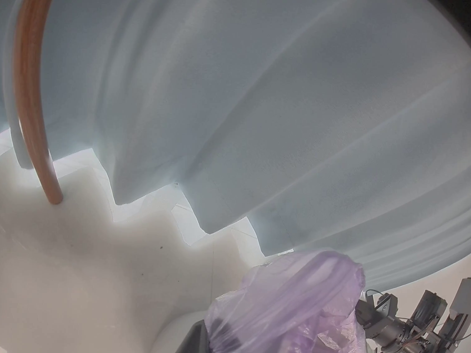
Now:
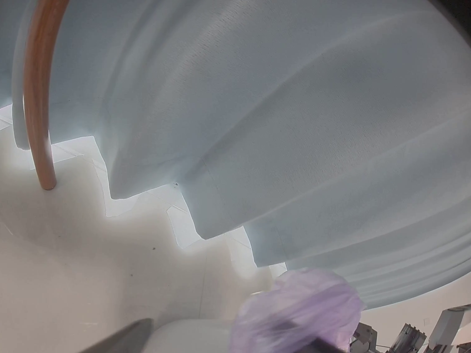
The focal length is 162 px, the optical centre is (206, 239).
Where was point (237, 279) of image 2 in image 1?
[246, 269]
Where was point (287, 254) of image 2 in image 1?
[293, 240]
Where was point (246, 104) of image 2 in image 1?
[231, 98]
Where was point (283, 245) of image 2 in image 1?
[288, 232]
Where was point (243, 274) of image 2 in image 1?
[251, 264]
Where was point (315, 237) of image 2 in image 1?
[319, 221]
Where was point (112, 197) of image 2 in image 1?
[117, 203]
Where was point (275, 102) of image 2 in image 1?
[259, 92]
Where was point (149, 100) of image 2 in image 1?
[137, 110]
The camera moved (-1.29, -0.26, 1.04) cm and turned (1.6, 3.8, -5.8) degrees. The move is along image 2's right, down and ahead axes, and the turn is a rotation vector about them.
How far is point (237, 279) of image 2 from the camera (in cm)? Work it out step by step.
Match in image 1: (246, 269)
Lens distortion: small
Corrected for the turn = (246, 269) rotated by (-1.6, -3.8, 5.8) degrees = (232, 277)
Shift in x = 232 - 237 = -5 px, too small to triangulate
Depth ≈ 43.9 cm
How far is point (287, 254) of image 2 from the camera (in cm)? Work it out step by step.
Match in image 1: (293, 240)
Lens distortion: too large to triangulate
Depth ≈ 37.3 cm
